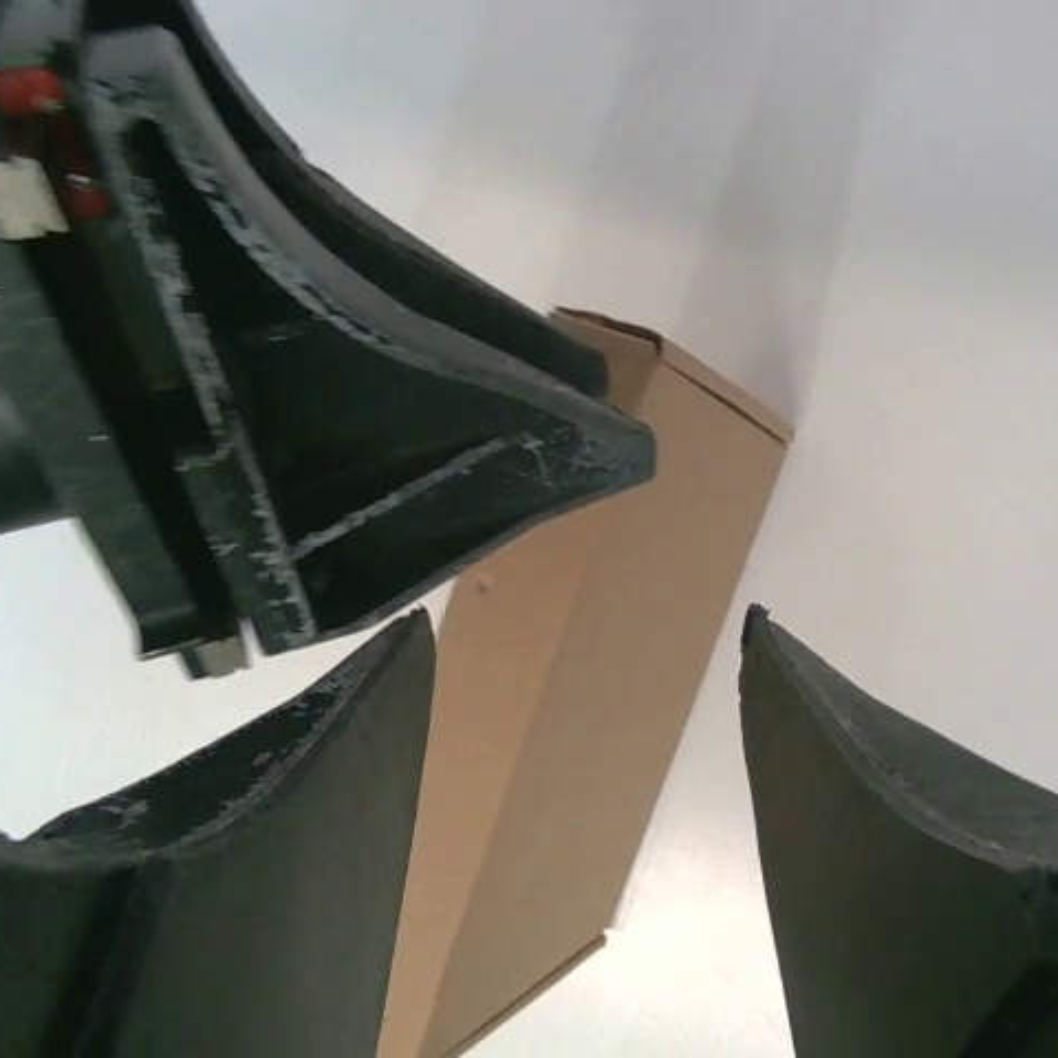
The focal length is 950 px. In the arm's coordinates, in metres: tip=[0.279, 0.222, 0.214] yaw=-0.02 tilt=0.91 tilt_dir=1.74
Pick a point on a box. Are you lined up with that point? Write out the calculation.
Box: pixel (633, 519)
Spot straight below the gripper: (712, 579)
Gap right in the picture ≈ -0.011 m
Gap up in the picture ≈ 0.020 m
Picture right, in the arm's axes = (cos(yaw), sin(yaw)) = (cos(-0.02), sin(-0.02)) = (1.000, -0.020)
Picture up, in the arm's axes = (-sin(yaw), cos(yaw)) = (0.020, 1.000)
Move = gap right × picture right + gap up × picture up = -0.011 × (1.000, -0.020) + 0.020 × (0.020, 1.000) = (-0.011, 0.020) m
New position = tip + move = (0.279, 0.222) + (-0.011, 0.020) = (0.268, 0.242) m
Length of the move = √((-0.011)² + 0.020²) = 0.023 m
Lined up (within 0.02 m)? 0.023 ≥ 0.02, so no
